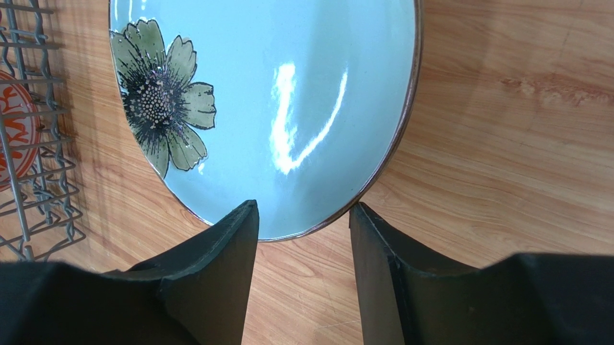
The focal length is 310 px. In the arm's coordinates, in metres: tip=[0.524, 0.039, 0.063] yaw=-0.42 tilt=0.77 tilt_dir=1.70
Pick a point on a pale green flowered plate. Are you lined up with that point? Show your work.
Pale green flowered plate: at (274, 94)
Spot straight below the gripper: (335, 184)
Gap right in the image ≈ -0.033 m
Gap up in the image ≈ 0.053 m
Image right, in the arm's axes = (cos(yaw), sin(yaw)) = (cos(-0.42), sin(-0.42)) = (0.913, -0.408)
Image up, in the arm's axes = (-sin(yaw), cos(yaw)) = (0.408, 0.913)
Move = gap right × image right + gap up × image up = -0.033 × (0.913, -0.408) + 0.053 × (0.408, 0.913) = (-0.009, 0.062) m
Target = tip + move = (0.524, 0.039) + (-0.009, 0.062) = (0.515, 0.101) m
Distance to move = √((-0.009)² + 0.062²) = 0.063 m
Lined up (within 0.02 m)? 0.063 ≥ 0.02, so no
